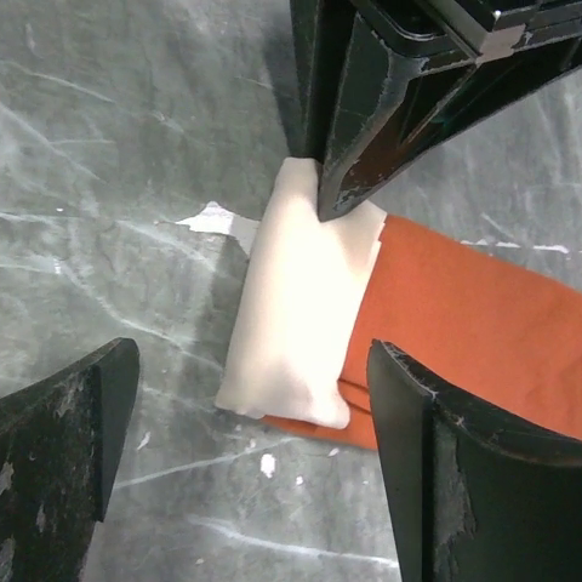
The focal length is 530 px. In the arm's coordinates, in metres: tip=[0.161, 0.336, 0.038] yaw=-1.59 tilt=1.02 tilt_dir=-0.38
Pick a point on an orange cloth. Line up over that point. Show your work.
Orange cloth: pixel (489, 321)
Going straight down, the gripper lands at: (209, 348)
Offset right in the picture ≈ 0.125 m
Offset up in the picture ≈ 0.008 m
Picture right, in the arm's axes = (cos(yaw), sin(yaw)) = (cos(-1.59), sin(-1.59)) = (-0.019, -1.000)
Picture up, in the arm's axes = (-sin(yaw), cos(yaw)) = (1.000, -0.019)
Move = offset right × picture right + offset up × picture up = 0.125 × (-0.019, -1.000) + 0.008 × (1.000, -0.019) = (0.006, -0.125) m
Goal = tip + move = (0.161, 0.336) + (0.006, -0.125) = (0.167, 0.211) m
Distance to move = √(0.006² + (-0.125)²) = 0.125 m
Lined up already (within 0.02 m)? 0.125 ≥ 0.02, so no
